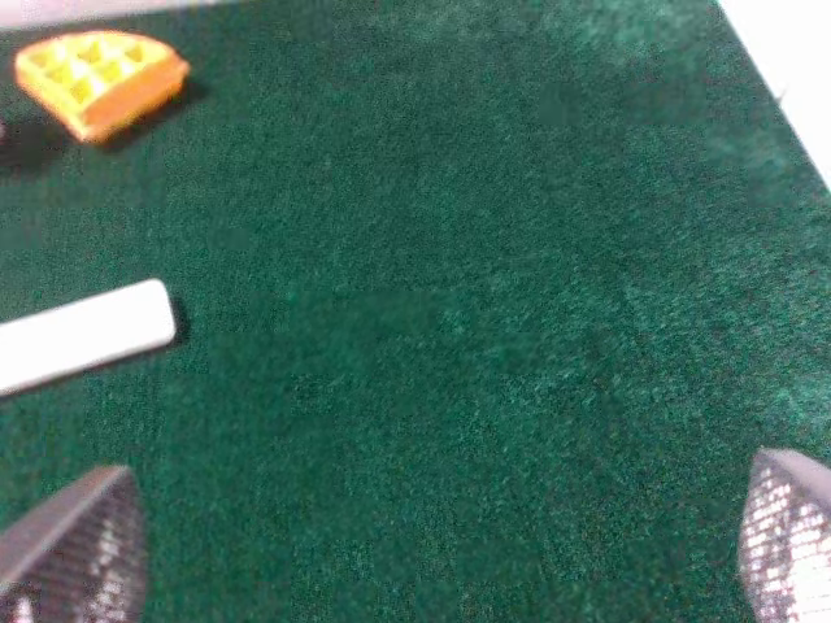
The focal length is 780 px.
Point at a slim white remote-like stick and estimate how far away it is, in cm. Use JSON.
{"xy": [79, 336], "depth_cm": 44.2}
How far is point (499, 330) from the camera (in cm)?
44.7
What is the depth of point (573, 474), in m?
0.40
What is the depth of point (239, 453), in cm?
41.3
